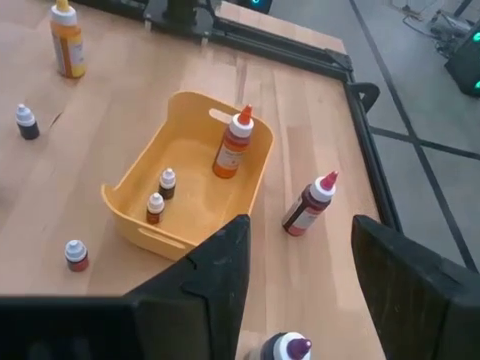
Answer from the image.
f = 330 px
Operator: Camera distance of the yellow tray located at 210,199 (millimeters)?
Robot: 424
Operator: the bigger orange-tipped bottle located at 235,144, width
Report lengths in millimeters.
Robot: 32
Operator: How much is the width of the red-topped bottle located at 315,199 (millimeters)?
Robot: 33
